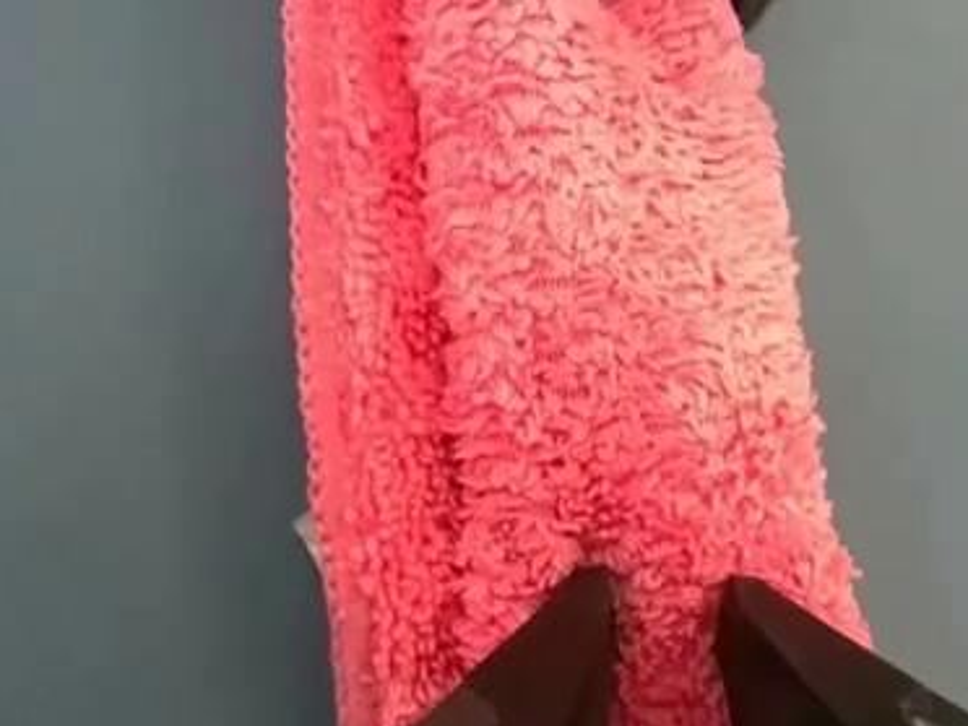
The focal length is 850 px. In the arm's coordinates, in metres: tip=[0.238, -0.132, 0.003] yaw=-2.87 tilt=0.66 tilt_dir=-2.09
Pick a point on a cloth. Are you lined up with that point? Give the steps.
Cloth: at (662, 683)
Where the gripper would land if lowered vertically: (662, 624)
Offset right in the image ≈ -0.002 m
Offset up in the image ≈ -0.007 m
Image right, in the arm's axes = (cos(yaw), sin(yaw)) = (cos(-2.87), sin(-2.87)) = (-0.963, -0.268)
Image up, in the arm's axes = (-sin(yaw), cos(yaw)) = (0.268, -0.963)
Move = offset right · image right + offset up · image up = -0.002 · (-0.963, -0.268) + (-0.007) · (0.268, -0.963) = (0.000, 0.007) m
Target = tip + move = (0.238, -0.132) + (0.000, 0.007) = (0.238, -0.125) m
Distance to move = √(0.000² + 0.007²) = 0.007 m
Lined up (within 0.02 m)? 0.007 < 0.02, so yes
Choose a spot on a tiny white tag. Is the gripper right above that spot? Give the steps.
Tiny white tag: at (303, 534)
Where the gripper would land if lowered vertically: (662, 624)
Offset right in the image ≈ -0.040 m
Offset up in the image ≈ 0.012 m
Image right, in the arm's axes = (cos(yaw), sin(yaw)) = (cos(-2.87), sin(-2.87)) = (-0.963, -0.268)
Image up, in the arm's axes = (-sin(yaw), cos(yaw)) = (0.268, -0.963)
Move = offset right · image right + offset up · image up = -0.040 · (-0.963, -0.268) + 0.012 · (0.268, -0.963) = (0.042, -0.001) m
Target = tip + move = (0.238, -0.132) + (0.042, -0.001) = (0.280, -0.133) m
Distance to move = √(0.042² + (-0.001)²) = 0.042 m
Lined up (within 0.02 m)? 0.042 ≥ 0.02, so no
